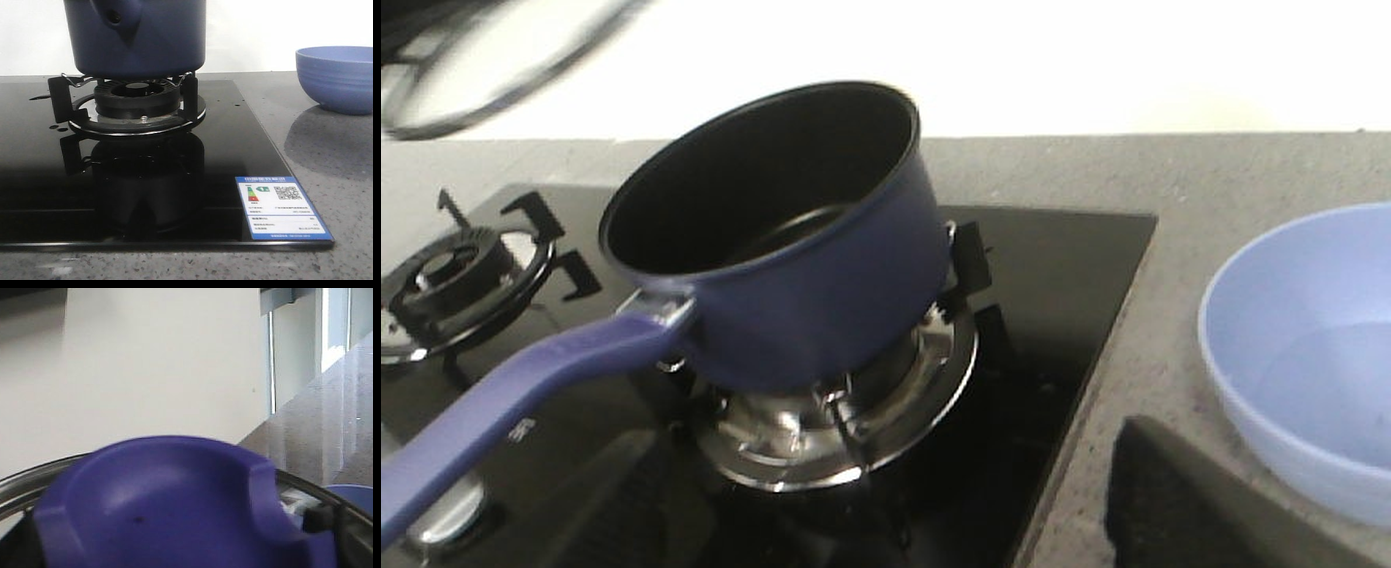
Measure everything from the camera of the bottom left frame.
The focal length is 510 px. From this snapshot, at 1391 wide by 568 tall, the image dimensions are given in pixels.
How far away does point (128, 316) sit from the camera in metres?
0.508

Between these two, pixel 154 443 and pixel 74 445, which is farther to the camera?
pixel 74 445

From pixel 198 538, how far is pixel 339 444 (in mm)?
673

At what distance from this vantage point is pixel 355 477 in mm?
666

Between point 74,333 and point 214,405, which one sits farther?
point 214,405

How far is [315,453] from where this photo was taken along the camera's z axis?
727mm

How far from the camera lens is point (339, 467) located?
2.266 ft

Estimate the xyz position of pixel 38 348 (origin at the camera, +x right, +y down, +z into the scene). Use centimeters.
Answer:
(-12.5, -6.7, 42.8)

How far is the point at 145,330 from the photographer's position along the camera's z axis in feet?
1.751

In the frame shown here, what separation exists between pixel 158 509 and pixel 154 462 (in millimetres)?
12

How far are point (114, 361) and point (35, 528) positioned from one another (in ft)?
1.361

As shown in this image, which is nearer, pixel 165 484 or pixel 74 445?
pixel 165 484

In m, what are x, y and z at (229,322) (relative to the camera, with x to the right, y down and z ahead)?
(0.057, -0.139, 0.664)

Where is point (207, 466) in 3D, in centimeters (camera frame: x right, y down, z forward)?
(0.5, 0.9, 12.0)

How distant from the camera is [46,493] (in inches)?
4.21

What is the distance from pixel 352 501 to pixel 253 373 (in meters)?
0.266

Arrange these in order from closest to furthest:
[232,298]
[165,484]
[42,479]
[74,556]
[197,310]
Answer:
1. [74,556]
2. [165,484]
3. [42,479]
4. [197,310]
5. [232,298]

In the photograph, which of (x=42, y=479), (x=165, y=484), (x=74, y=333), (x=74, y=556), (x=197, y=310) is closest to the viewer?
(x=74, y=556)

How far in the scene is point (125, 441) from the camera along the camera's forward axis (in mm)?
121

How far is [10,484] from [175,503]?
8.4cm

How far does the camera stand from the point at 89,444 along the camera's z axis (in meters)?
0.498

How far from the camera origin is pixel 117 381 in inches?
20.23

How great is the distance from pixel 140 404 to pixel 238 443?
0.256m
